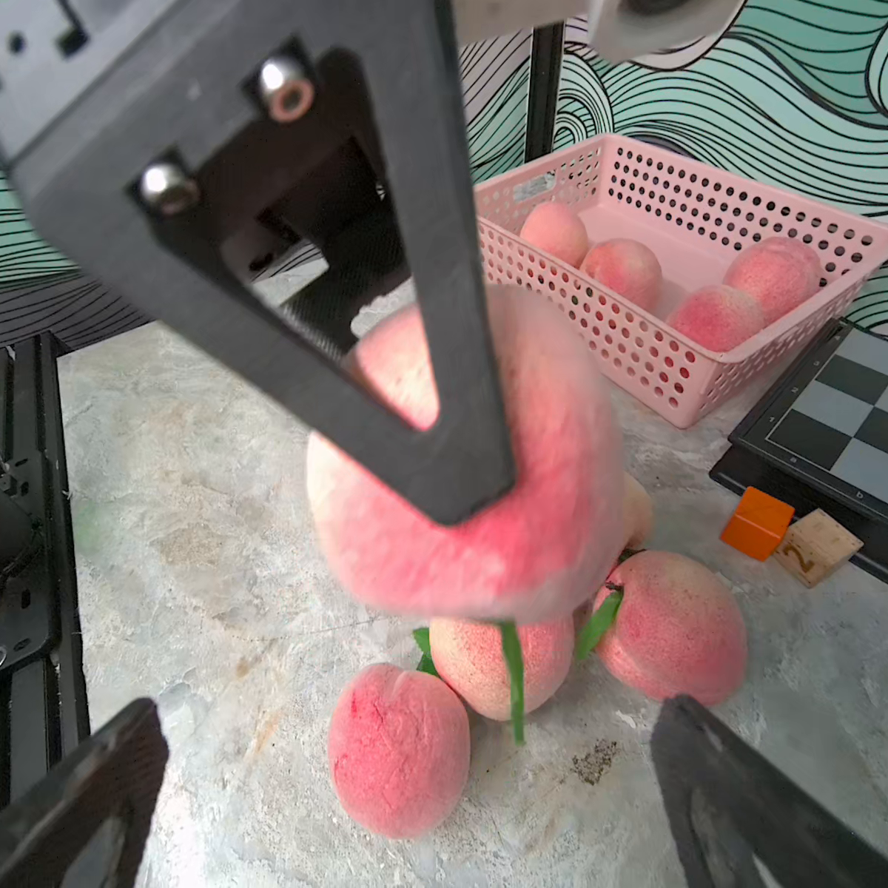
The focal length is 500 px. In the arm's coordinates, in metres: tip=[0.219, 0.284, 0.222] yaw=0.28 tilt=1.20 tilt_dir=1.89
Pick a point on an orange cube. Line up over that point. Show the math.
Orange cube: pixel (758, 522)
Where the gripper would land: (443, 849)
Error right in the picture ≈ 0.214 m
Error up in the picture ≈ 0.156 m
Picture right, in the arm's axes = (cos(yaw), sin(yaw)) = (cos(0.28), sin(0.28)) = (0.961, 0.276)
Picture up, in the arm's axes = (-sin(yaw), cos(yaw)) = (-0.276, 0.961)
Move = error right × picture right + error up × picture up = 0.214 × (0.961, 0.276) + 0.156 × (-0.276, 0.961) = (0.163, 0.209) m
Goal = tip + move = (0.219, 0.284) + (0.163, 0.209) = (0.382, 0.493) m
Length of the move = √(0.163² + 0.209²) = 0.265 m
Lined up before moving (within 0.02 m)? 0.265 ≥ 0.02, so no
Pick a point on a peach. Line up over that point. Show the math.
Peach: pixel (398, 735)
Where the gripper would land: (443, 849)
Error right in the picture ≈ -0.017 m
Error up in the picture ≈ 0.033 m
Picture right, in the arm's axes = (cos(yaw), sin(yaw)) = (cos(0.28), sin(0.28)) = (0.961, 0.276)
Picture up, in the arm's axes = (-sin(yaw), cos(yaw)) = (-0.276, 0.961)
Move = error right × picture right + error up × picture up = -0.017 × (0.961, 0.276) + 0.033 × (-0.276, 0.961) = (-0.025, 0.027) m
Goal = tip + move = (0.219, 0.284) + (-0.025, 0.027) = (0.194, 0.311) m
Length of the move = √((-0.025)² + 0.027²) = 0.037 m
Lined up before moving (within 0.02 m)? 0.037 ≥ 0.02, so no
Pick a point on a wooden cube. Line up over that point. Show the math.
Wooden cube: pixel (818, 547)
Where the gripper would land: (443, 849)
Error right in the picture ≈ 0.240 m
Error up in the picture ≈ 0.137 m
Picture right, in the arm's axes = (cos(yaw), sin(yaw)) = (cos(0.28), sin(0.28)) = (0.961, 0.276)
Picture up, in the arm's axes = (-sin(yaw), cos(yaw)) = (-0.276, 0.961)
Move = error right × picture right + error up × picture up = 0.240 × (0.961, 0.276) + 0.137 × (-0.276, 0.961) = (0.193, 0.198) m
Goal = tip + move = (0.219, 0.284) + (0.193, 0.198) = (0.412, 0.482) m
Length of the move = √(0.193² + 0.198²) = 0.277 m
Lined up before moving (within 0.02 m)? 0.277 ≥ 0.02, so no
